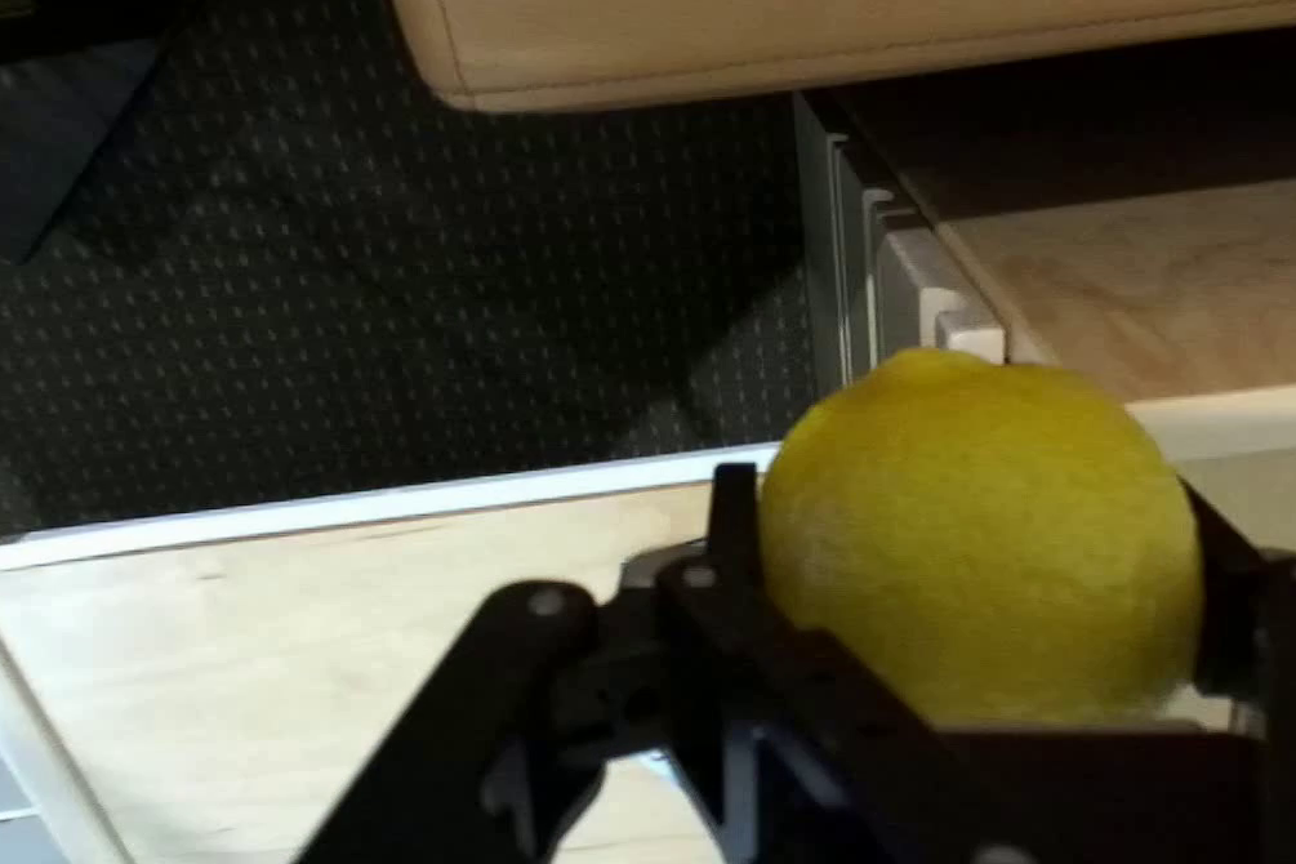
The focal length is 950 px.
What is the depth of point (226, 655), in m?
0.301
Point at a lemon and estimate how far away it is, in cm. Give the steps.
Pixel: (980, 529)
Edge pixels: (763, 540), (1195, 533)
Size in pixels = √((1195 − 763)² + (540 − 533)²) = 432 px
Real size ≈ 6.1 cm
Depth = focal length × real size ÷ size in pixels = 950 × 6.1 ÷ 432 = 13.4 cm
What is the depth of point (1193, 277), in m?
0.320
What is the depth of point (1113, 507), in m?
0.131
